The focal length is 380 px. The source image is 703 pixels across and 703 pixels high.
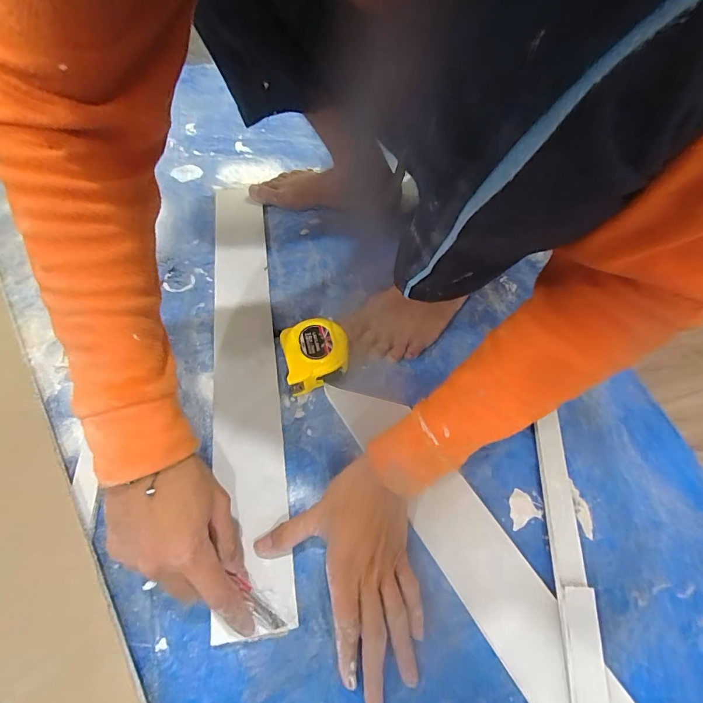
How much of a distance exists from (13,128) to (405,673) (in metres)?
0.490

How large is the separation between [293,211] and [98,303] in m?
0.399

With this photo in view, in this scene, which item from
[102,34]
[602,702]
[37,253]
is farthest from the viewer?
[602,702]

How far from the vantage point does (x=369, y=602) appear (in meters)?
0.317

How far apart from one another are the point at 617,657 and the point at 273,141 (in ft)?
2.817

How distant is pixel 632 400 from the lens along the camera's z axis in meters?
0.458

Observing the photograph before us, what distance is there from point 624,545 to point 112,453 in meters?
0.469

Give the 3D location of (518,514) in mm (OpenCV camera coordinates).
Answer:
(168, 163, 385)

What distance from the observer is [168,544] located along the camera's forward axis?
0.271 metres

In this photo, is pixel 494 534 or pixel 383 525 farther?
pixel 494 534

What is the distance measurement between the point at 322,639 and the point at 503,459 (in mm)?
246

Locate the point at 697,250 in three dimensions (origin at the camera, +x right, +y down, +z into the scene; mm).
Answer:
(169, -50, 187)

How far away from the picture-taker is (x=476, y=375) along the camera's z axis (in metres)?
0.294

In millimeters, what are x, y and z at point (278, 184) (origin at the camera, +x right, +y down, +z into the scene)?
(-120, -274, 630)

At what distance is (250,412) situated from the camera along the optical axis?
0.426 metres

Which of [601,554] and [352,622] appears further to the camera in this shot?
[601,554]

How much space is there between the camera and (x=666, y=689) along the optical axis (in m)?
0.319

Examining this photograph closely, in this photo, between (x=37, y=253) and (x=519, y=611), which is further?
(x=519, y=611)

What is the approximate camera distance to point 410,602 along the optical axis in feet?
1.081

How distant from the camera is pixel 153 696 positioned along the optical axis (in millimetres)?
301

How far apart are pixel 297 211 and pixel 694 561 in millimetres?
643

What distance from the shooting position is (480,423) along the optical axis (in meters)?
0.286

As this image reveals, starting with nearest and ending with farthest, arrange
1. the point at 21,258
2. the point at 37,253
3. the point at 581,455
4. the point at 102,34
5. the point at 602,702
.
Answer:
the point at 102,34
the point at 37,253
the point at 602,702
the point at 581,455
the point at 21,258
